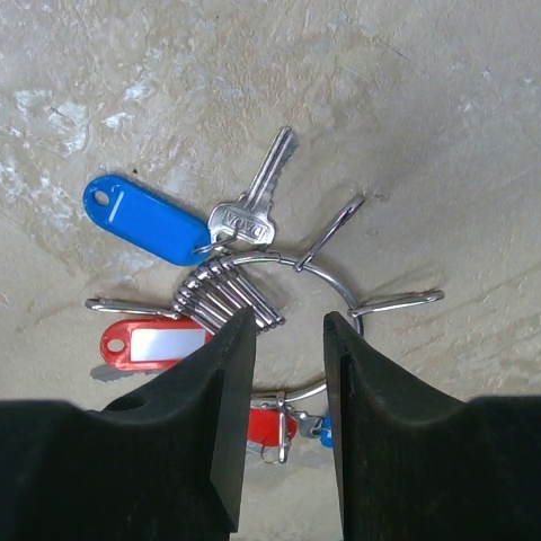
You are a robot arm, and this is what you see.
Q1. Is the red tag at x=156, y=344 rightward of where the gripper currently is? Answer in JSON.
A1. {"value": false}

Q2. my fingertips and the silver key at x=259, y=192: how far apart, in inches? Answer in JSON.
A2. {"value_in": 1.9}

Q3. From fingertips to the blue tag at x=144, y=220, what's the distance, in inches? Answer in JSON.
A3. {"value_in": 2.6}

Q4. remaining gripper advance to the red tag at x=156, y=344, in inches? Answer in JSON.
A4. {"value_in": 0.4}

